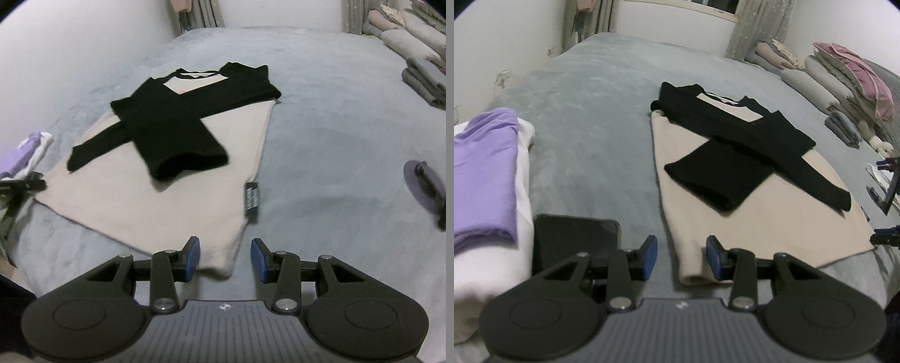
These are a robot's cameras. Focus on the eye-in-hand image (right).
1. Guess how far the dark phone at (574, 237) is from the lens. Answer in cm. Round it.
15 centimeters
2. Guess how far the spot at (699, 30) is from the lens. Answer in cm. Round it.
193 centimeters
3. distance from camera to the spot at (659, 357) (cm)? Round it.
4 centimeters
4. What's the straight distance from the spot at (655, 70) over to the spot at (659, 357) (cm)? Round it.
68 centimeters
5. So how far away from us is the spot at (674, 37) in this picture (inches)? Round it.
77 inches
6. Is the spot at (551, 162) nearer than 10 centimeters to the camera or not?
no
